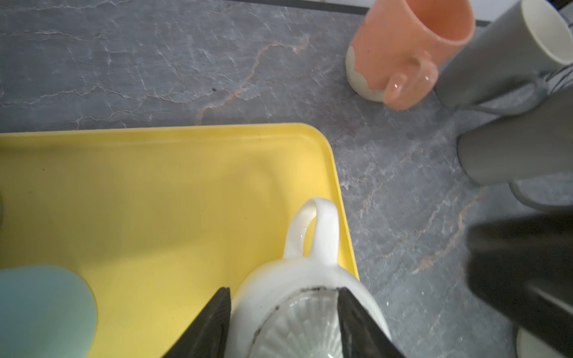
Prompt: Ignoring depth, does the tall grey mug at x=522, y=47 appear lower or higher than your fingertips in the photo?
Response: higher

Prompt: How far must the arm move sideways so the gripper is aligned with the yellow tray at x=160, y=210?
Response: left 10.1 cm

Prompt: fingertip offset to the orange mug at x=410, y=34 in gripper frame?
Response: right 11.0 cm, up 11.7 cm, forward 14.1 cm

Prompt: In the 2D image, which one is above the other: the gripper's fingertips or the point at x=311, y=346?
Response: the gripper's fingertips

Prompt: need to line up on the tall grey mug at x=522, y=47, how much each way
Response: right 24.1 cm, up 11.1 cm

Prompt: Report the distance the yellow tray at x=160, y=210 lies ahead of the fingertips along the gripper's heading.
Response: about 7.8 cm

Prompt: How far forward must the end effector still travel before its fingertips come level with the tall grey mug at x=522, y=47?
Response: about 17.1 cm

